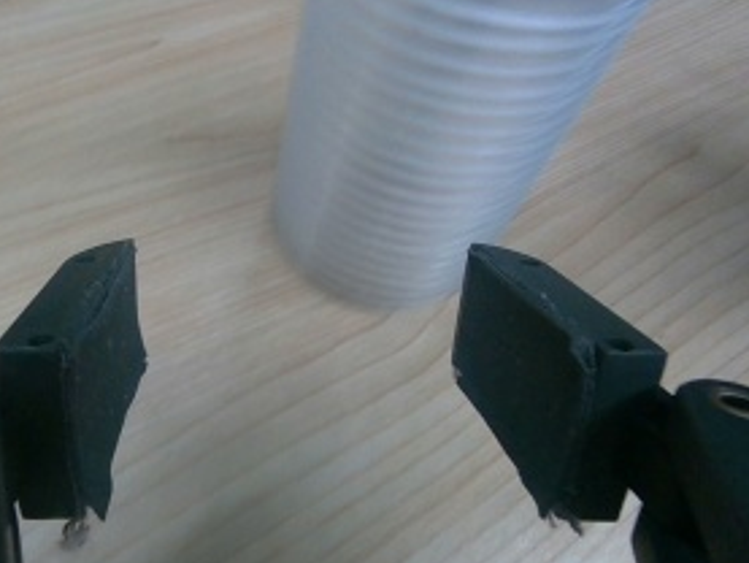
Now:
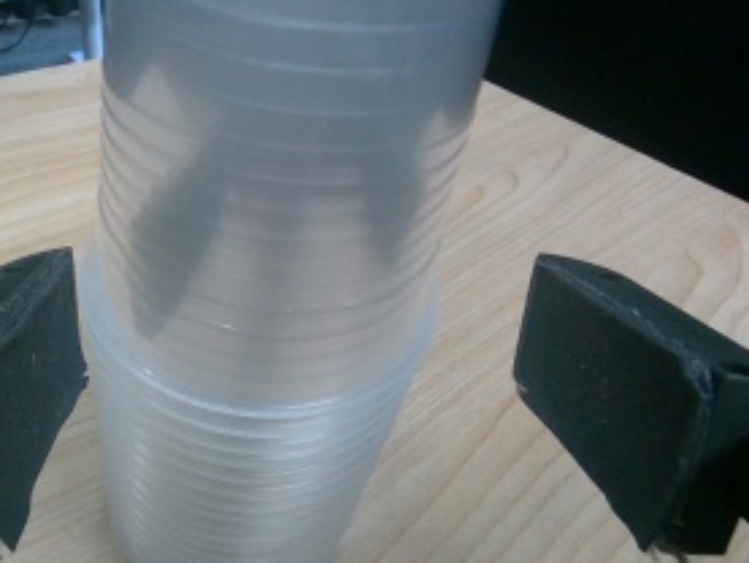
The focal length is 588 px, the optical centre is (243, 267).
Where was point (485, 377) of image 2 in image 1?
[626, 155]
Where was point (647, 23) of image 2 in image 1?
out of view
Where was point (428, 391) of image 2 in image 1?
[569, 161]
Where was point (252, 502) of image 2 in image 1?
[461, 160]
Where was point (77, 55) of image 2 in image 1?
out of view
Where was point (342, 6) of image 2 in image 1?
out of view
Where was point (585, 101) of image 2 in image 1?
out of view
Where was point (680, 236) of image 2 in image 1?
out of view
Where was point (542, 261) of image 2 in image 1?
on the gripper
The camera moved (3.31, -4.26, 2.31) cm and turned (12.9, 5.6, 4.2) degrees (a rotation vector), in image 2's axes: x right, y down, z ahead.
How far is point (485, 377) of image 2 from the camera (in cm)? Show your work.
In image 1: (626, 155)
Lens distortion: small
Corrected for the turn = (626, 155) rotated by (-12.9, -5.6, -4.2) degrees = (538, 268)
Shift in y = 268 − 377 = -109 px
Pixels from centre = 268 − 267 = 1 px
Depth = (focal length × move down − pixels from centre × move ahead) / shift = (588 × (-4.26) − 1 × 2.31) / (-109) = (-2504.88 − 2.31) / (-109) = -2507.19 / (-109) = 23.0 cm
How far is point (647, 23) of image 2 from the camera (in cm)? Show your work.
In image 1: out of view, so can't triangulate
Depth by eye ≈ 89.1 cm
